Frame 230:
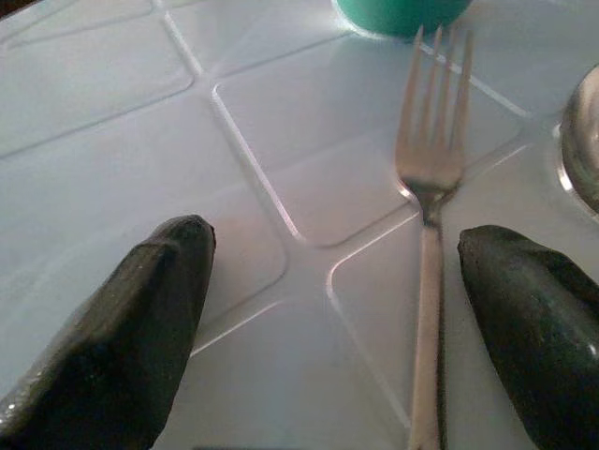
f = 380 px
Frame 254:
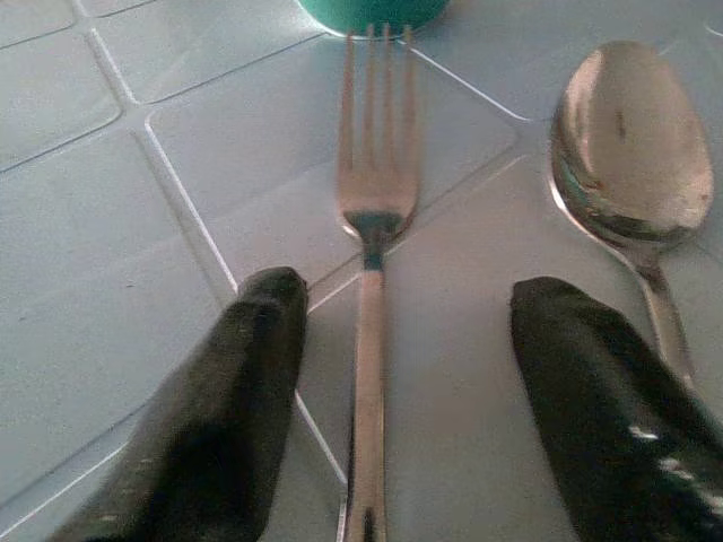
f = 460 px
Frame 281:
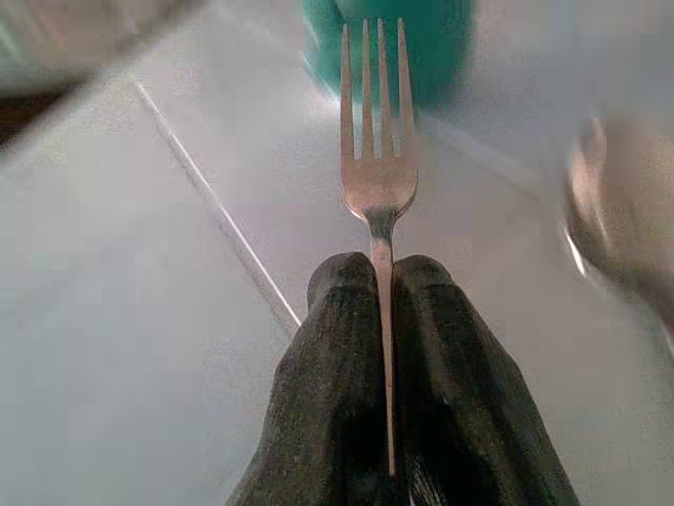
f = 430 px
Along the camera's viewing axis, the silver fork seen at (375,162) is 12.0 cm out.
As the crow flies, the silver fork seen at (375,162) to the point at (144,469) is 9.6 cm.
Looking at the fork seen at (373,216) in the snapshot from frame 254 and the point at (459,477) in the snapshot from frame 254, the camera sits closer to the point at (459,477) in the snapshot from frame 254.
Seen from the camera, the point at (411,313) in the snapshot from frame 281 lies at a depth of 7.2 cm.
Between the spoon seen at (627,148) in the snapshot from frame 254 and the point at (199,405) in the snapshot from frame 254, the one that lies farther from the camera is the spoon seen at (627,148) in the snapshot from frame 254.
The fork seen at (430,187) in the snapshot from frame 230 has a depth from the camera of 11.3 cm.
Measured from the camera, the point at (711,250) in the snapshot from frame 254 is 10.5 cm away.
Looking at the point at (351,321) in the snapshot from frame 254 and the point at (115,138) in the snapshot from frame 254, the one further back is the point at (115,138) in the snapshot from frame 254.
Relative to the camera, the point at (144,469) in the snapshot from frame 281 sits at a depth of 9.8 cm.
